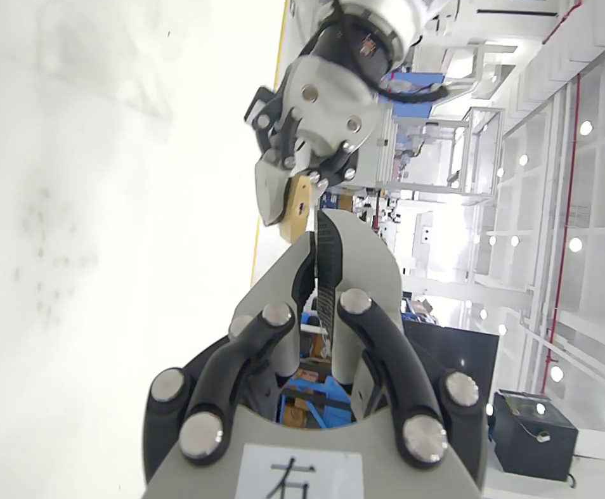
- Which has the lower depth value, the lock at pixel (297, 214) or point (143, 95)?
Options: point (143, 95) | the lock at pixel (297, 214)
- the lock at pixel (297, 214)
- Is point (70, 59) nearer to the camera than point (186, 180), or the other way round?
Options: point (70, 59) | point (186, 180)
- point (70, 59)
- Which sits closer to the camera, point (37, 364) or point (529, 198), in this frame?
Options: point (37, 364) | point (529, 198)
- point (37, 364)
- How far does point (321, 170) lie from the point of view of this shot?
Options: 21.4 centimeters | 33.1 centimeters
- 21.4 centimeters
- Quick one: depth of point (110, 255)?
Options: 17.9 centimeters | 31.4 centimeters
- 31.4 centimeters
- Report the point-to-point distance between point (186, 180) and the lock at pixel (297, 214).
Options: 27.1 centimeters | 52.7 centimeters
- 27.1 centimeters
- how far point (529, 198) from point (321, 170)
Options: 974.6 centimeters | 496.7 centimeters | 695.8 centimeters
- 695.8 centimeters
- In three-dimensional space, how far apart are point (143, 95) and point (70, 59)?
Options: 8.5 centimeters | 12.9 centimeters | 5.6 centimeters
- 8.5 centimeters
